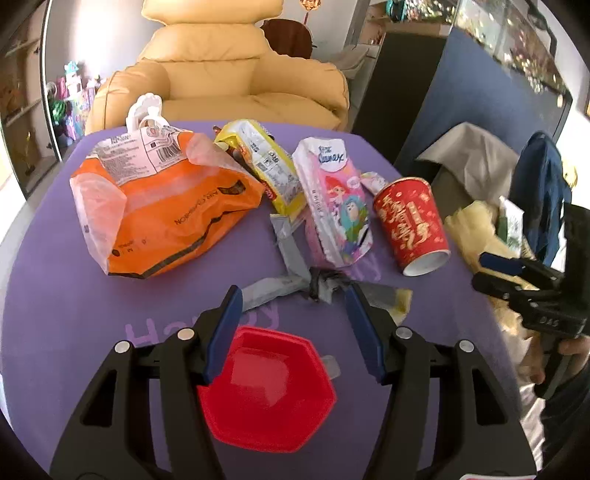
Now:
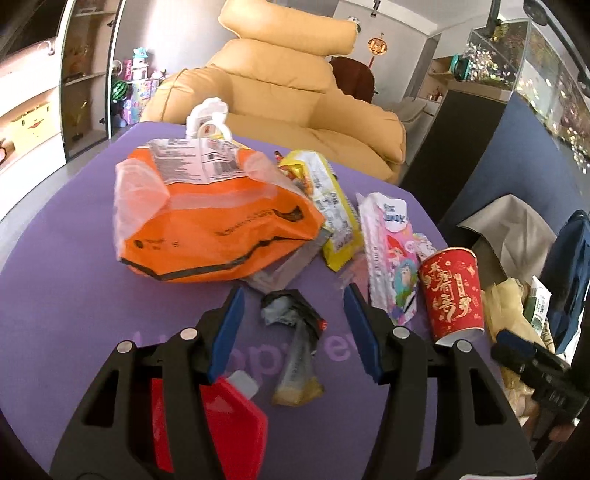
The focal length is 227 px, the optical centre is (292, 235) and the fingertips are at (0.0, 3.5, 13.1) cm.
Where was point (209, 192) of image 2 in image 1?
[159, 181]
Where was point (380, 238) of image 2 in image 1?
[317, 180]
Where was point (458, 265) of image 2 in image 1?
[409, 194]
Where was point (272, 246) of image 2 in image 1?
[223, 219]
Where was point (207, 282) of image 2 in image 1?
[177, 266]
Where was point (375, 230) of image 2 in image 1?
[310, 174]
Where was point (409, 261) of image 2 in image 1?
[354, 197]
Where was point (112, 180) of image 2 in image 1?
[72, 198]
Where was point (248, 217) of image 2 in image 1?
[198, 200]
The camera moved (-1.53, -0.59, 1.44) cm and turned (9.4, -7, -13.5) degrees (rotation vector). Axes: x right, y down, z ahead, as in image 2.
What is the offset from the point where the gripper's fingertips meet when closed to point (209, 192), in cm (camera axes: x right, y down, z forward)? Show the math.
Same point in image 1: (159, 181)
Lens distortion: too large to triangulate
Depth by eye ≈ 15.5 cm
Right of the camera ≈ -6.0 cm
Down from the camera ≈ -3.2 cm
From the fingertips = (right, down, depth) - fingertips = (-6.0, -3.2, 15.5) - (0.0, 3.5, 13.1) = (-6.0, -6.7, 2.4) cm
Would closing now pinch that exact spot? no
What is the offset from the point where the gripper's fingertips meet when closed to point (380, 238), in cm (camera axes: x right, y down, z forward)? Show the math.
Same point in image 1: (317, 180)
Lens distortion: too large to triangulate
Depth by eye ≈ 16.6 cm
Right of the camera ≈ 6.8 cm
Down from the camera ≈ 0.2 cm
From the fingertips = (right, down, depth) - fingertips = (6.8, 0.2, 16.6) - (0.0, 3.5, 13.1) = (6.8, -3.3, 3.5) cm
Would closing now pinch that exact spot? no
